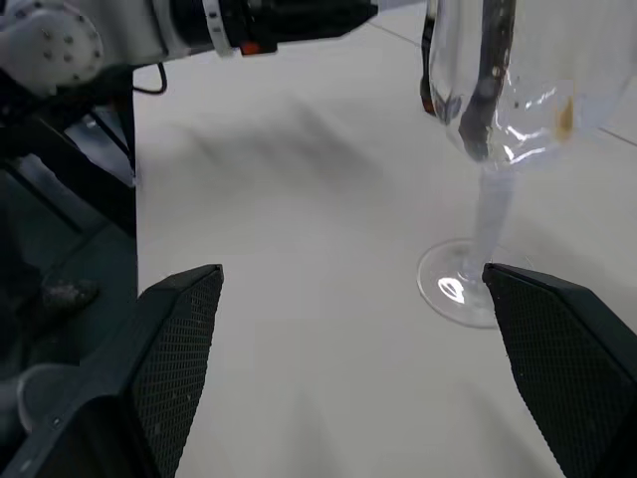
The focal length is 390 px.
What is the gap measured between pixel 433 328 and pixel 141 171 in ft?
0.931

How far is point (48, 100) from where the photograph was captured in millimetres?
275

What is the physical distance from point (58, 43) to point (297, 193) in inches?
7.33

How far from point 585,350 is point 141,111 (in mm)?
484

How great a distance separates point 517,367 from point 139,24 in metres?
0.304

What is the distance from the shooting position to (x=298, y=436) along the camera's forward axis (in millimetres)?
167

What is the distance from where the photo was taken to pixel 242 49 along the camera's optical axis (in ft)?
0.950

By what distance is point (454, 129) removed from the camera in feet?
0.512

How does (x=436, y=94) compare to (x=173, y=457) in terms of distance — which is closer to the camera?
(x=173, y=457)

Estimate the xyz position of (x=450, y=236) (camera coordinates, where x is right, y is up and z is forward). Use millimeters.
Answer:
(88, 3, 249)

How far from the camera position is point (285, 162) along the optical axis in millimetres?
334

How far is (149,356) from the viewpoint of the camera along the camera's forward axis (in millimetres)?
62

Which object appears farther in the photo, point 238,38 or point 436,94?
point 238,38

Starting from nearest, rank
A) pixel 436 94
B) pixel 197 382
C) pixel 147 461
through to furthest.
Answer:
pixel 147 461
pixel 197 382
pixel 436 94

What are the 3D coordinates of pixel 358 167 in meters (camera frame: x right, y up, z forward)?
(0.038, 0.059, 0.318)

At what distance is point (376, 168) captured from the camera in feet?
1.029

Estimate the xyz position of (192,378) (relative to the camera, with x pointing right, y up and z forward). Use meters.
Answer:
(-0.024, -0.028, 0.080)

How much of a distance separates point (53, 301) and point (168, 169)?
1162mm

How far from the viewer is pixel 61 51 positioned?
255 mm

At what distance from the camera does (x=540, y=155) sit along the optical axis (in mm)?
149

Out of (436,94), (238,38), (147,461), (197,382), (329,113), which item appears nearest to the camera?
(147,461)

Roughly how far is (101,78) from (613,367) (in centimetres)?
33.1
